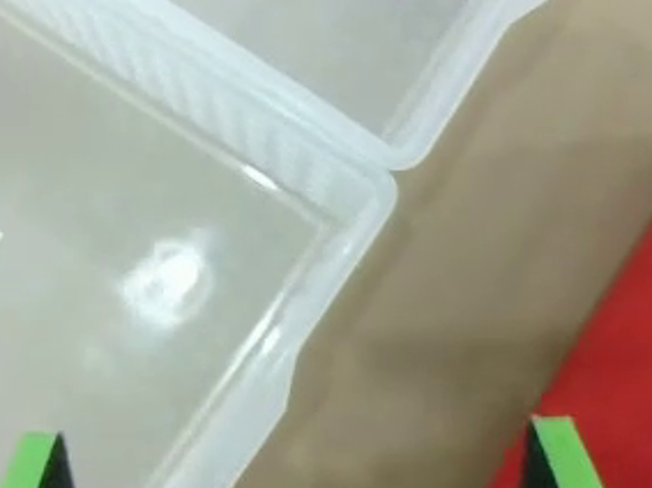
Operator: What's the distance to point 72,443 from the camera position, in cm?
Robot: Looks like 29.5 centimetres.
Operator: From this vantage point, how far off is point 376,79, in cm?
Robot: Point 376,79 sits about 30.5 centimetres away.
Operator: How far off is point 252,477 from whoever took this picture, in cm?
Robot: 29.6 centimetres from the camera.
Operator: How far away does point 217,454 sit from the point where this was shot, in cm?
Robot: Approximately 22.4 centimetres.
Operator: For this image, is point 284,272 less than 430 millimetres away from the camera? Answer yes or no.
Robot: yes
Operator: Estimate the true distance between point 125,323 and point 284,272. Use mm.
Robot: roughly 61 millimetres
